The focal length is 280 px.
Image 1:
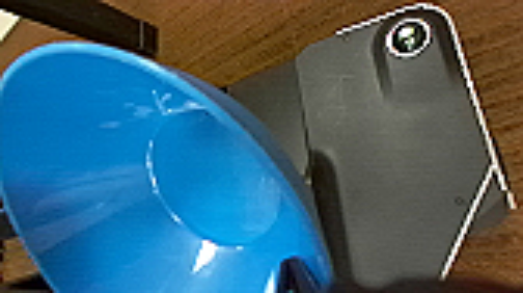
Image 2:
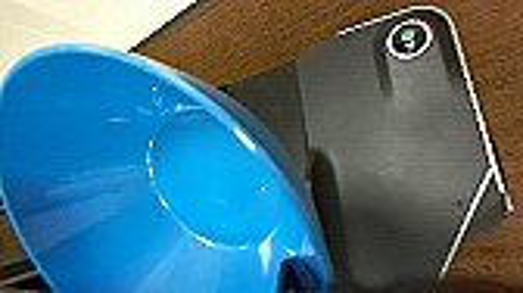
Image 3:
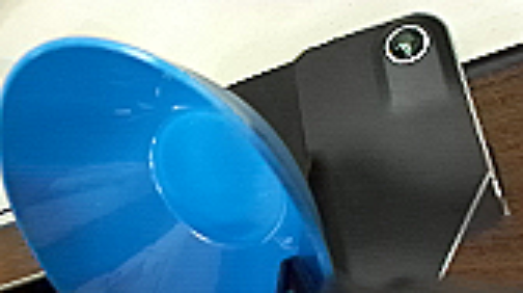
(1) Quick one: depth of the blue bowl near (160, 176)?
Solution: approx. 18.8 cm
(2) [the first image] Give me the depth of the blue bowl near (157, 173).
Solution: approx. 18.1 cm
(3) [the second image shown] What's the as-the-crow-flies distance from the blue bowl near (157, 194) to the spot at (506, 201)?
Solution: approx. 43.4 cm
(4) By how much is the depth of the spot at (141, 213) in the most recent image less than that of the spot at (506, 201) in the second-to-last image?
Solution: 18.5 cm
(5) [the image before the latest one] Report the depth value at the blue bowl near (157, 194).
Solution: approx. 19.5 cm
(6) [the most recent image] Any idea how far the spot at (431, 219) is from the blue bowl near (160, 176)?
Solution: approx. 34.3 cm
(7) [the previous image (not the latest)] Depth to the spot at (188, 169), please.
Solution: approx. 18.4 cm
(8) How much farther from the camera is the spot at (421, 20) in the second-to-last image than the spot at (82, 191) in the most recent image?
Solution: 23.3 cm
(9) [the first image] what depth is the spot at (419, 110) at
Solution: approx. 39.0 cm
